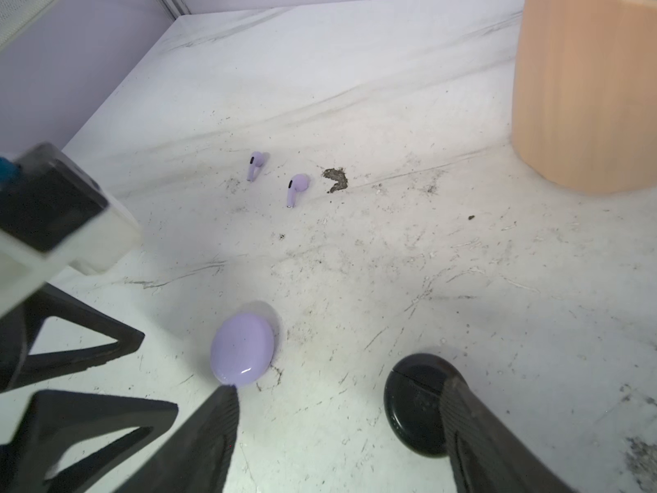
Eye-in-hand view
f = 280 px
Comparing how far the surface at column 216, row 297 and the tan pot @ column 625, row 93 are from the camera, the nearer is the tan pot @ column 625, row 93.
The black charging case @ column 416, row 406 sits 156 mm from the camera.
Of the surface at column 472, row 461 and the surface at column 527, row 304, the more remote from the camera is the surface at column 527, row 304.
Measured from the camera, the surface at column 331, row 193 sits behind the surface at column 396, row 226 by 35 mm.
